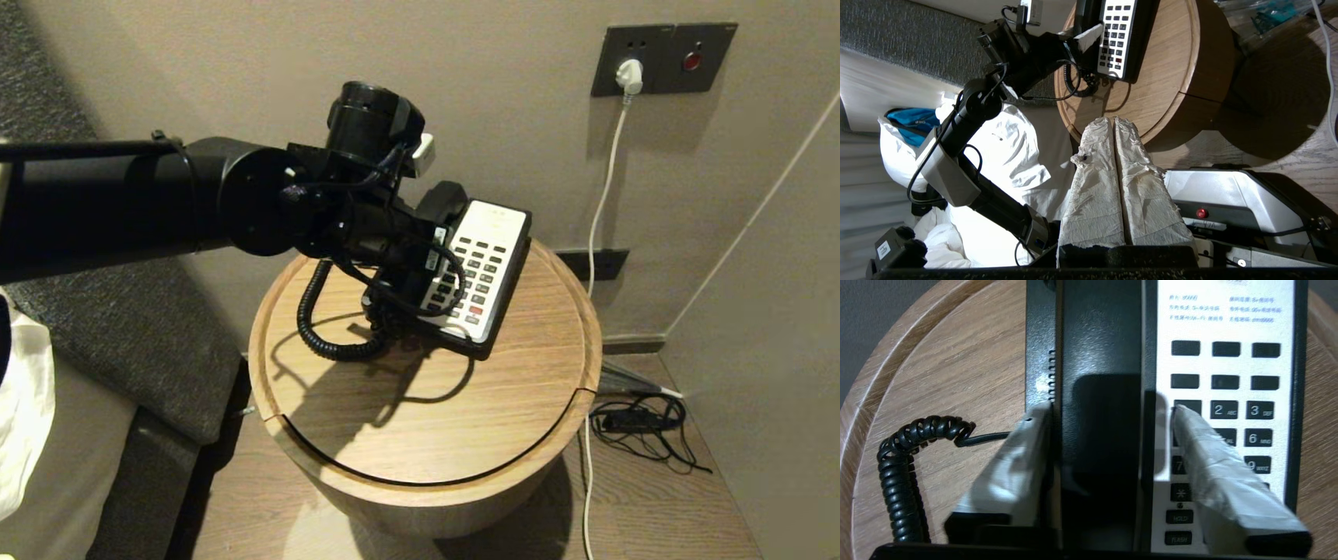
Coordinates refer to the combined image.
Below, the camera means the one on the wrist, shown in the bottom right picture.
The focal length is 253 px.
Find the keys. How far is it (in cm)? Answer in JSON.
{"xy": [1225, 410], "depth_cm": 13.1}
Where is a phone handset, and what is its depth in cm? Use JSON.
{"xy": [1101, 357], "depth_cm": 8.6}
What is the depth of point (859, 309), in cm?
18.2
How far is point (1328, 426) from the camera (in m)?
0.18
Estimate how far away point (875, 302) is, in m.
0.18
